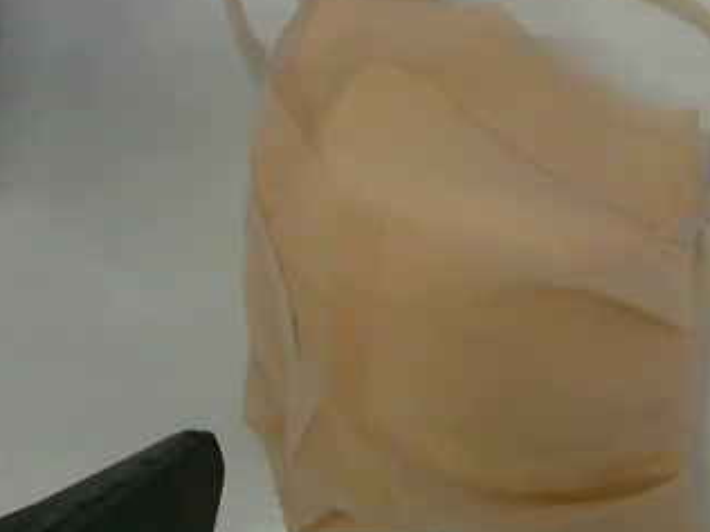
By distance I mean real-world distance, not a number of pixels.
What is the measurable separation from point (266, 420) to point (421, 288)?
0.074 meters

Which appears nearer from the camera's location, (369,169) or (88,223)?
(369,169)

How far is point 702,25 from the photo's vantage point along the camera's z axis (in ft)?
0.864

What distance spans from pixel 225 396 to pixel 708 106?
0.187 meters

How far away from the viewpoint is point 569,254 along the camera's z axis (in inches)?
8.80

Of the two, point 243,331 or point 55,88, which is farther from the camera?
point 55,88

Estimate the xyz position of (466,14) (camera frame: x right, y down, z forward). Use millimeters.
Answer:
(32, -72, 259)

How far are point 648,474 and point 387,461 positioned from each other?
0.243ft

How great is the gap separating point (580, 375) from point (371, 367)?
0.189ft

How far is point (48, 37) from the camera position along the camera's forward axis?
0.349 meters

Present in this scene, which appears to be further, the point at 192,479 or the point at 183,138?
the point at 183,138

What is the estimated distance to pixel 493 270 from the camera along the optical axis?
0.231 meters

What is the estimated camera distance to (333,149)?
248 millimetres

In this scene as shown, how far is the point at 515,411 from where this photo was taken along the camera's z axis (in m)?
0.242

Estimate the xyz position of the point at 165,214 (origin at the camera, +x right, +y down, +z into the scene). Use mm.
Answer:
(-65, -18, 329)

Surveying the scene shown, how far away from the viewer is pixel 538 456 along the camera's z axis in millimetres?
241

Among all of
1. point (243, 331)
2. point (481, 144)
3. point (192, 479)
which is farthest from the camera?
point (243, 331)

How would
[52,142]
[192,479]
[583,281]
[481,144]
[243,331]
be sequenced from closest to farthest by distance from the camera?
1. [192,479]
2. [583,281]
3. [481,144]
4. [243,331]
5. [52,142]

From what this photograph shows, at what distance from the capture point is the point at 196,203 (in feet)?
1.064

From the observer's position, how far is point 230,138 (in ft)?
1.053

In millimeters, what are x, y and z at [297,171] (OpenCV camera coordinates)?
(-15, -25, 251)

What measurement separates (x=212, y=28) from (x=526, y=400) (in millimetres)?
175

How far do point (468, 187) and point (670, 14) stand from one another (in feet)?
0.304
